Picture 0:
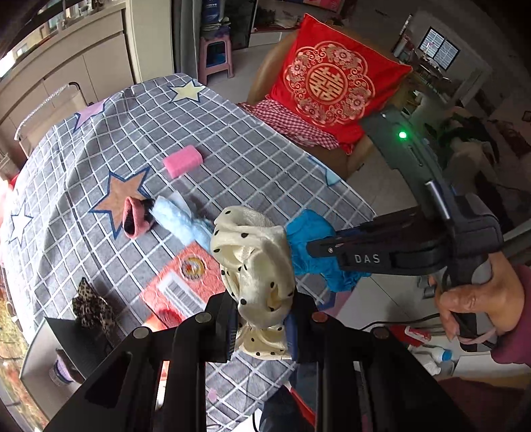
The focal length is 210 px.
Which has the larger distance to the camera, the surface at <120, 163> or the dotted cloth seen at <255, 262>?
The surface at <120, 163>
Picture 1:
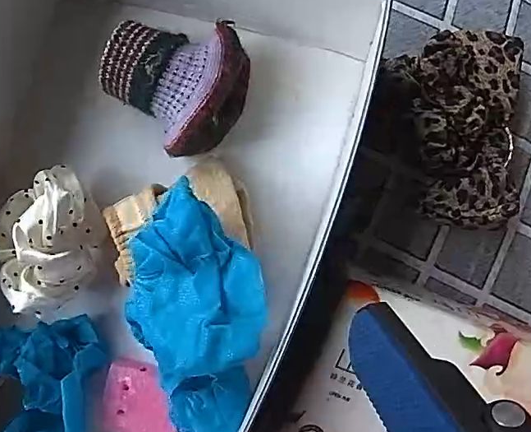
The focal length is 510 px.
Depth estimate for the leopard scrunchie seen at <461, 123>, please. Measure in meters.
0.227 m
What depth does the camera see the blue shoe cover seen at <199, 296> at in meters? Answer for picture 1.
0.205 m
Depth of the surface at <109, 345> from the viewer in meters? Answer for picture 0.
0.218 m
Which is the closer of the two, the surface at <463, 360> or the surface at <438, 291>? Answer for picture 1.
The surface at <463, 360>
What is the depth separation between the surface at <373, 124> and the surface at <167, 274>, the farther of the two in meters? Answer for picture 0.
0.058 m
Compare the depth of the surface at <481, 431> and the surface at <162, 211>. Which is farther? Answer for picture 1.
The surface at <162, 211>
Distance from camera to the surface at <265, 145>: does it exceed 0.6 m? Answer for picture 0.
No
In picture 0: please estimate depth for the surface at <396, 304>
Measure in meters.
0.919 m
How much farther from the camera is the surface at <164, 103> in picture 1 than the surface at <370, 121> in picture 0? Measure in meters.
0.138 m
